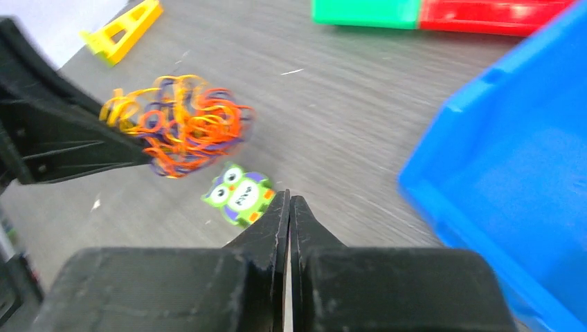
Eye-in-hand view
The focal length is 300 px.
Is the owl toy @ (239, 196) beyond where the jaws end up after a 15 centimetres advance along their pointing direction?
No.
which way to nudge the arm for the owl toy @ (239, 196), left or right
Left.
